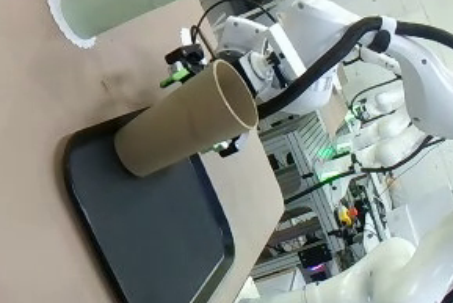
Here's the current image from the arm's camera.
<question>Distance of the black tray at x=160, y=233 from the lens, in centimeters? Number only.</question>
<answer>69.3</answer>
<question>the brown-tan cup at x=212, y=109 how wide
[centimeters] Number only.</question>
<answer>7.3</answer>
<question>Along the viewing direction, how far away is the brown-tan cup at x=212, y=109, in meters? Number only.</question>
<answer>0.600</answer>
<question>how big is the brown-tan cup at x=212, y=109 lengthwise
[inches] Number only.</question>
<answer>6.6</answer>
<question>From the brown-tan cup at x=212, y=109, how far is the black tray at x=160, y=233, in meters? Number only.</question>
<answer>0.178</answer>
